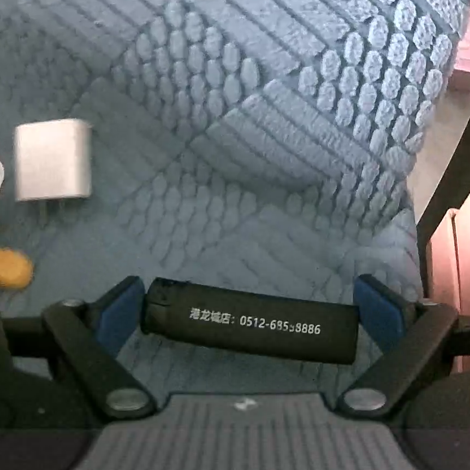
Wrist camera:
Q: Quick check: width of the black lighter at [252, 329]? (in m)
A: 0.018
